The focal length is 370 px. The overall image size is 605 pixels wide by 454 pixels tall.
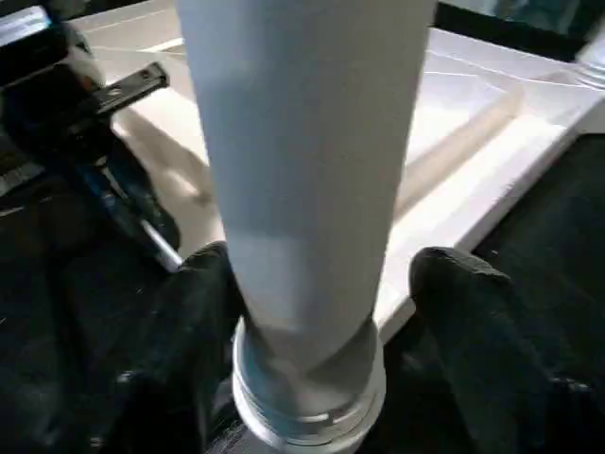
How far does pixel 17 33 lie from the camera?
18.7cm

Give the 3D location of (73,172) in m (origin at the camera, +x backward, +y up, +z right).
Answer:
(-0.217, 0.035, -0.133)

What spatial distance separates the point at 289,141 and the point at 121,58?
376 millimetres

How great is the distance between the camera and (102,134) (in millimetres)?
232

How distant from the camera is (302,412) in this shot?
0.103 metres

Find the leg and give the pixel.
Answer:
(302, 142)

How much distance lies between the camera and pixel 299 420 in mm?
103

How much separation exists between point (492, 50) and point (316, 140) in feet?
1.221

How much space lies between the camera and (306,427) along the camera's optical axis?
10.4 cm

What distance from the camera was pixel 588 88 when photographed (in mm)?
286

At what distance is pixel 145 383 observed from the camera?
0.181ft

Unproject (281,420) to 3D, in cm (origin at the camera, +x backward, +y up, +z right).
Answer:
(-10.4, -5.3, -0.5)

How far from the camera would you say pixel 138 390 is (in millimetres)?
54
